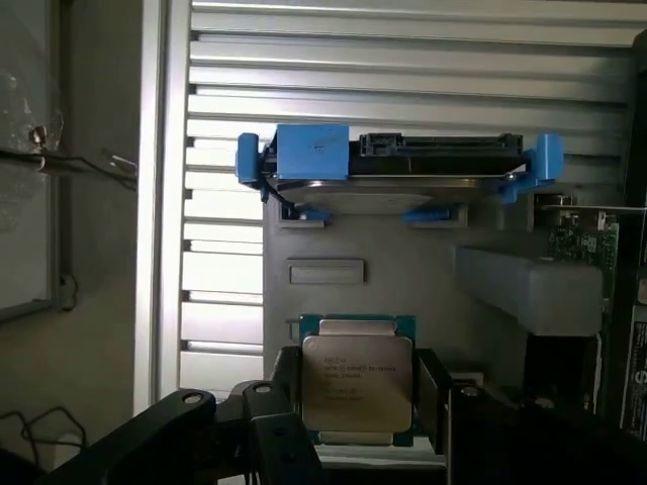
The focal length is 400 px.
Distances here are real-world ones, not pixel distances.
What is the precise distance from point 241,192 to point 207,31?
0.126m

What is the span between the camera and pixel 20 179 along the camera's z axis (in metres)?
1.013

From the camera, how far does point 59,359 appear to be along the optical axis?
3.867ft

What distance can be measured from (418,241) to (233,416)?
0.225 m

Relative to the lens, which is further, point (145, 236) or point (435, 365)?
point (145, 236)

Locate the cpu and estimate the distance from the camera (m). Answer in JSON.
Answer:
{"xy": [356, 382], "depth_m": 0.134}

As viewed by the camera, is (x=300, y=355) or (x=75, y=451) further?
(x=75, y=451)

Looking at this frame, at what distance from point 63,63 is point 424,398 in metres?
1.354

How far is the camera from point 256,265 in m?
0.309

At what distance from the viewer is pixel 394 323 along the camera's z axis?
0.143 meters

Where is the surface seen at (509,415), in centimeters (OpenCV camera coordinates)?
(4.5, 4.1, 9.5)

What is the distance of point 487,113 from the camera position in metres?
0.298

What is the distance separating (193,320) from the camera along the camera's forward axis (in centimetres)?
31.3

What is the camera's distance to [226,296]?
313 millimetres

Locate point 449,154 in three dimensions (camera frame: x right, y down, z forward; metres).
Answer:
(0.047, -0.035, 0.147)

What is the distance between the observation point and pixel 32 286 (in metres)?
1.039

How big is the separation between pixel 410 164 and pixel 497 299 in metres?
0.101

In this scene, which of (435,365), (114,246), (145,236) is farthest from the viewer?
(114,246)
